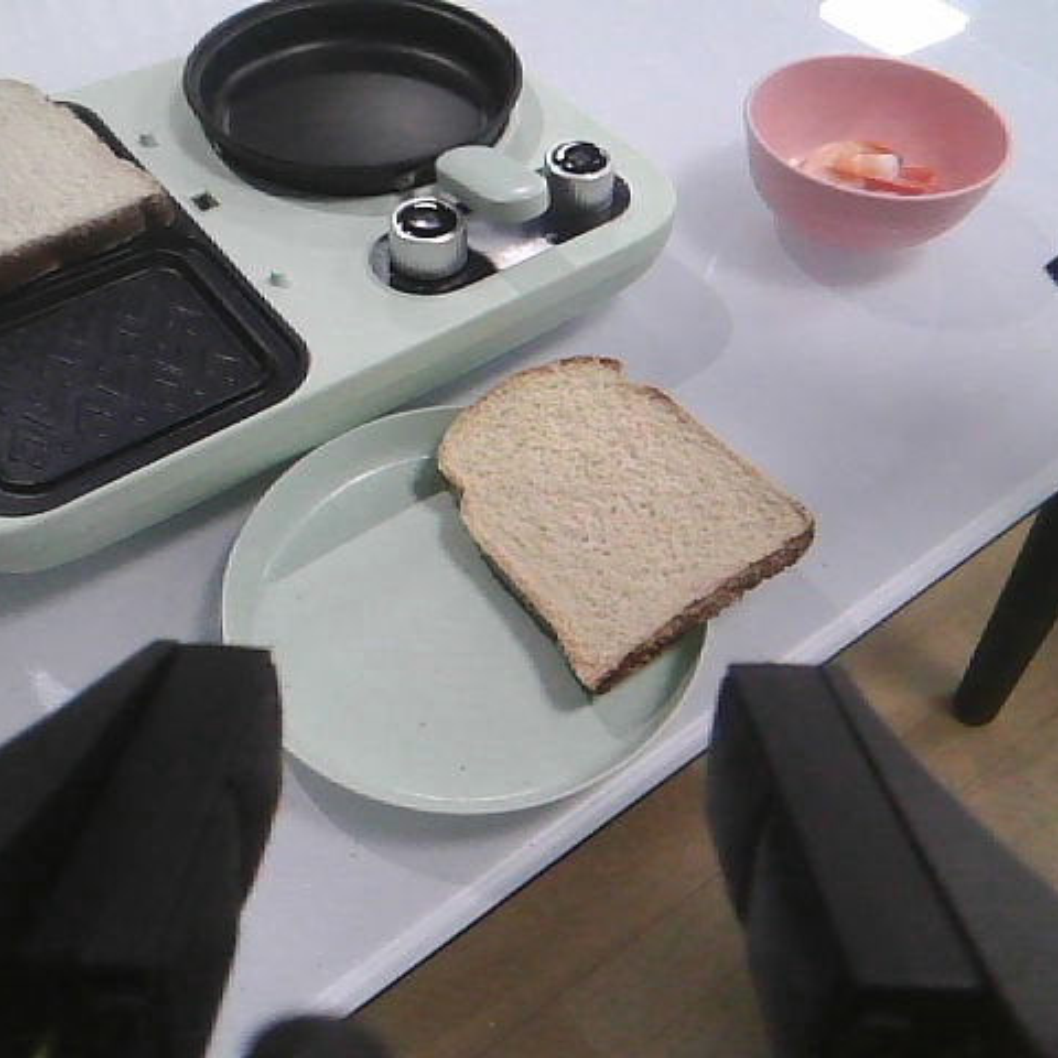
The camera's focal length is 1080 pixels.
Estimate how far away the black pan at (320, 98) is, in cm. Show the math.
Real span ~ 15.9 cm
Edges: (188, 98), (516, 98)
Span in the image = 516 - 188 = 328 px
Depth = focal length * real span / span in the image = 1080 * 15.9 / 328 = 52.4 cm
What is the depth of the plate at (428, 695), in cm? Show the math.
Real span ~ 17.2 cm
Edges: (269, 489), (598, 780)
Span in the image = sqrt((598 - 269)**2 + (780 - 489)**2) = 439 px
Depth = focal length * real span / span in the image = 1080 * 17.2 / 439 = 42.3 cm
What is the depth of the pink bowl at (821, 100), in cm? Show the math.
Real span ~ 13.1 cm
Edges: (750, 152), (1008, 152)
Span in the image = 1008 - 750 = 258 px
Depth = focal length * real span / span in the image = 1080 * 13.1 / 258 = 54.8 cm
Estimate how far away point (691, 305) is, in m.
0.552
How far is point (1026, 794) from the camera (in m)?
1.239
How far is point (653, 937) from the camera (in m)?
1.113
